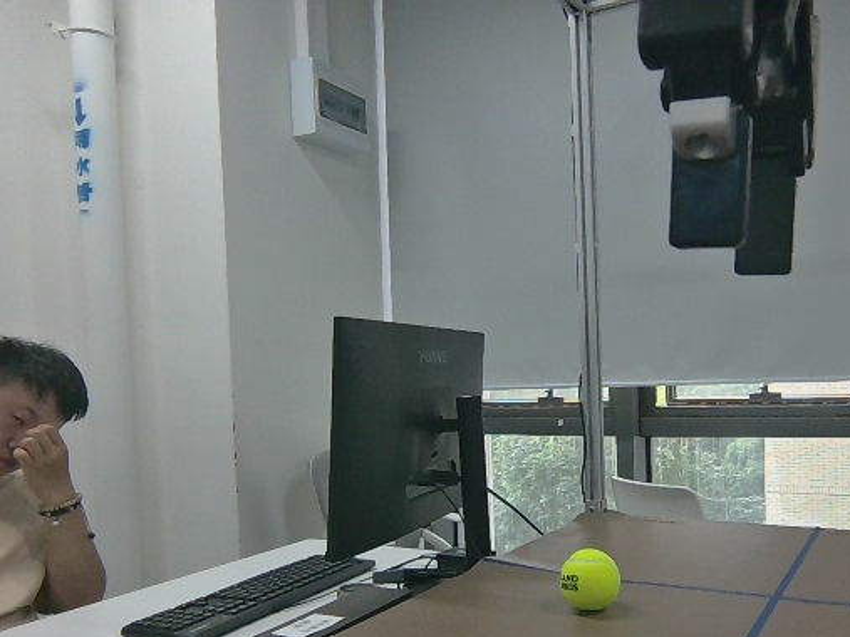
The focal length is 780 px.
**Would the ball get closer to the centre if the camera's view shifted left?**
no

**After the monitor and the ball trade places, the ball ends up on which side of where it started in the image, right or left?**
left

